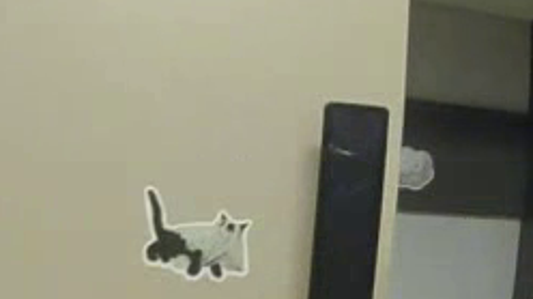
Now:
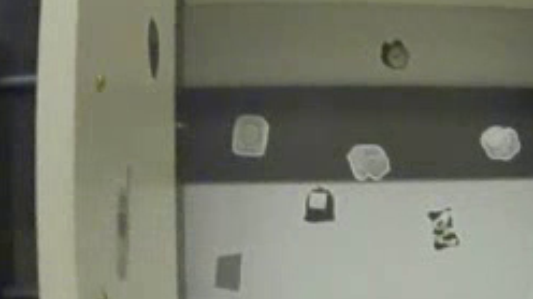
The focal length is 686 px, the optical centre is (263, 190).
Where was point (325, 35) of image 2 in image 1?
hidden
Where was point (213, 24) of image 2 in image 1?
out of view
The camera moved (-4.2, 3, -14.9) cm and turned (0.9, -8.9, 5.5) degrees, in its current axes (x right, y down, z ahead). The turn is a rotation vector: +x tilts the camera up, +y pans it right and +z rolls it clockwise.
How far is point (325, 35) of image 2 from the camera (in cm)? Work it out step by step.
In image 1: hidden, so can't triangulate
Depth by eye ~ 75.9 cm
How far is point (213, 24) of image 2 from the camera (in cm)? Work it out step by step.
In image 1: out of view, so can't triangulate
Depth by eye ~ 75.3 cm
